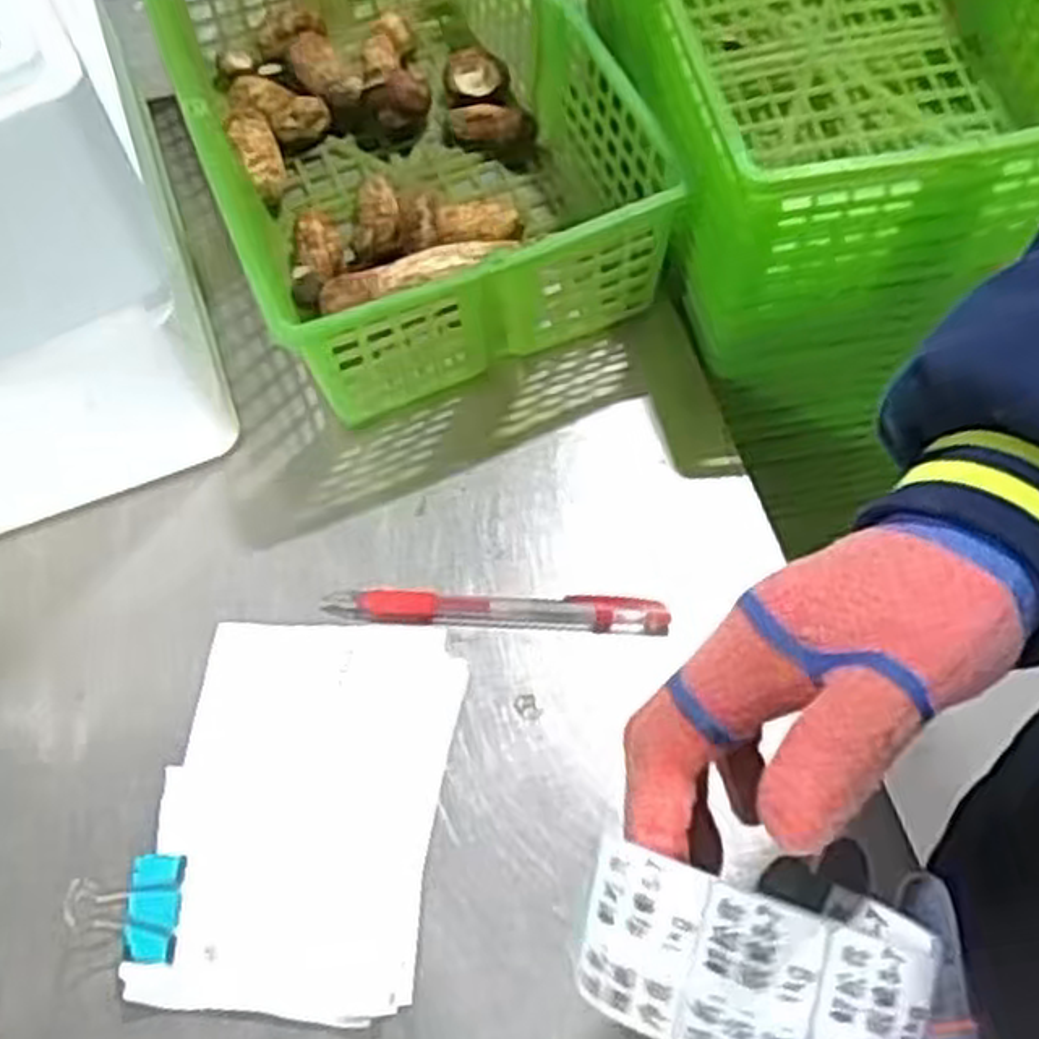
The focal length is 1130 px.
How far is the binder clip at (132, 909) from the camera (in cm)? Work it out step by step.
Endpoints: (63, 909), (182, 909)
True size ≈ 4.8 cm
Size in pixels = 182 - 63 = 119 px
Distance = focal length × true size / size in pixels = 1130 × 4.8 / 119 = 45.6 cm
